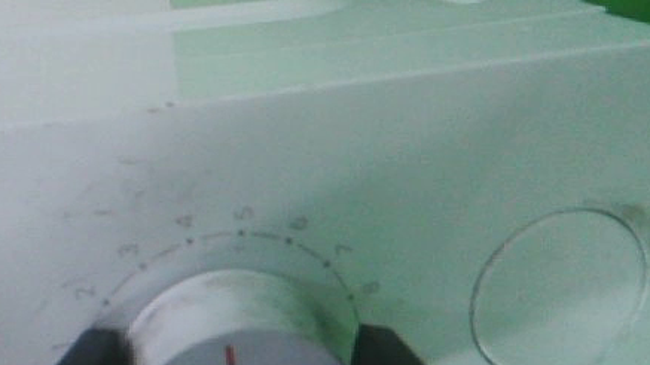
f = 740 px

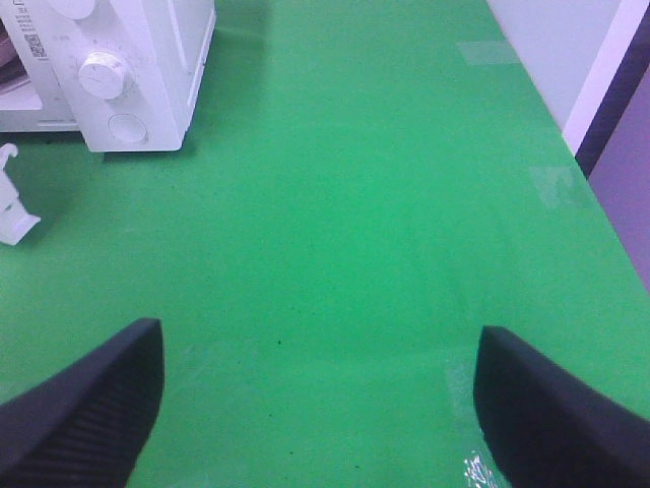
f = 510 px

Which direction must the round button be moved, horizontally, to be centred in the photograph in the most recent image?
right
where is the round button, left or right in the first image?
right
